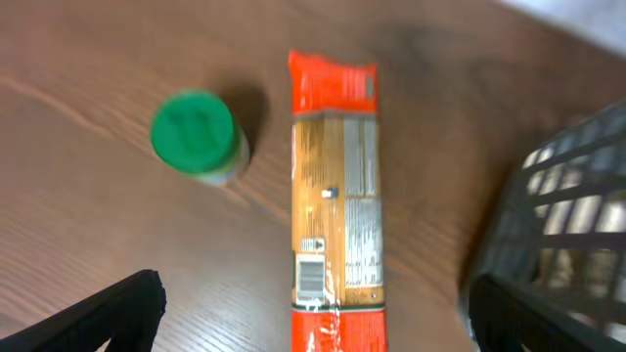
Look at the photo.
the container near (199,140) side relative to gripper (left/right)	Left.
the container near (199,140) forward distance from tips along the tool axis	6 in.
